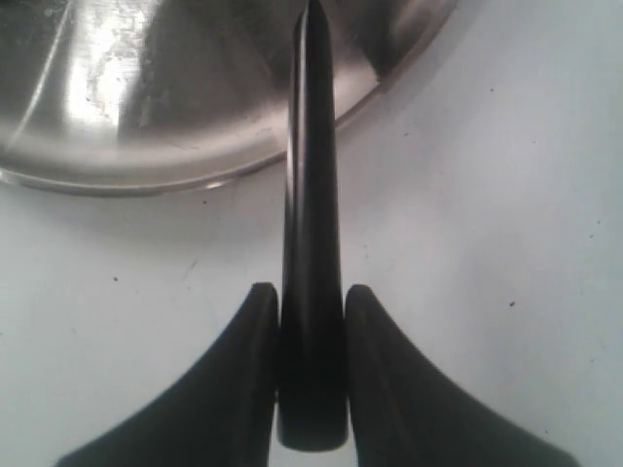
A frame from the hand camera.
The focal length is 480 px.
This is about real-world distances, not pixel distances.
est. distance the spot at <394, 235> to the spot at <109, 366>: 11.5 centimetres.
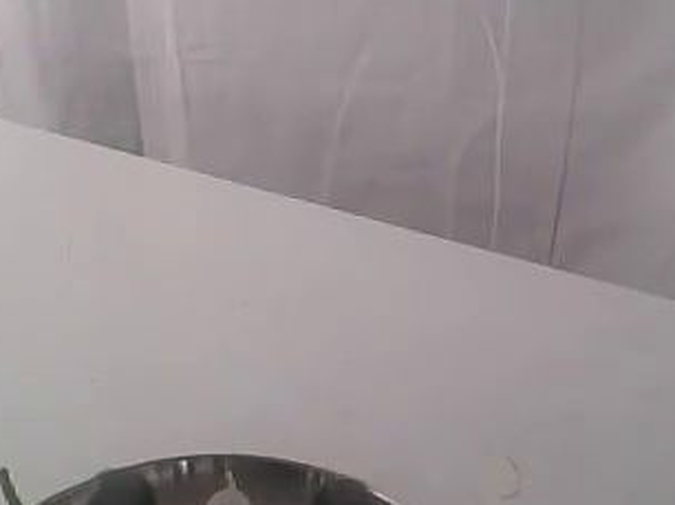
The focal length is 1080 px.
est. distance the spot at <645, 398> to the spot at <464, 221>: 28.7 centimetres.
